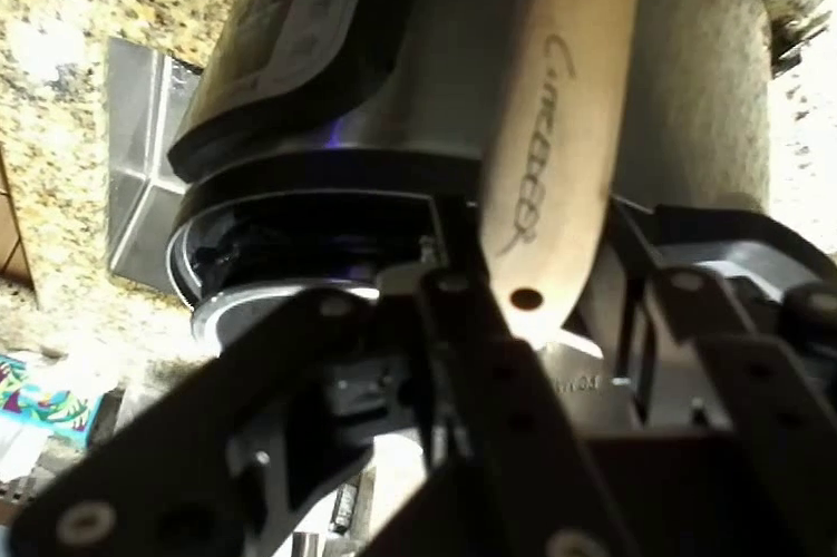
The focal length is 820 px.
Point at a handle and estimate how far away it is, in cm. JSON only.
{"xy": [547, 174], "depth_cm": 14.5}
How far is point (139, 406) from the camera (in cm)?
139.9
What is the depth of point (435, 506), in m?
0.086
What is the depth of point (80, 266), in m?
0.943
